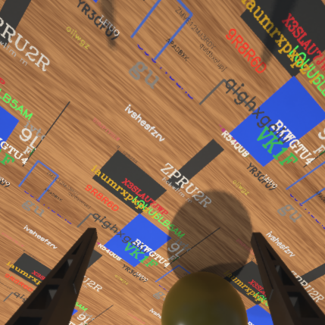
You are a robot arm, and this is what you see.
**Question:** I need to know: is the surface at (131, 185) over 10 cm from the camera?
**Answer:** Yes

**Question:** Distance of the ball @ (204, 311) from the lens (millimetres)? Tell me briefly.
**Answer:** From the viewpoint of this photo, the ball @ (204, 311) is 183 mm away.

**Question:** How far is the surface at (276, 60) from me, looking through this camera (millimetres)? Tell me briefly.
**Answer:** From the lens, the surface at (276, 60) is about 152 mm away.

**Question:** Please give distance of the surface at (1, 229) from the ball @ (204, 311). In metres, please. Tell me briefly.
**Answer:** Straight-line distance, the surface at (1, 229) to the ball @ (204, 311): 0.192 m.

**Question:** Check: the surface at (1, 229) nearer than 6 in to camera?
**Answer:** No

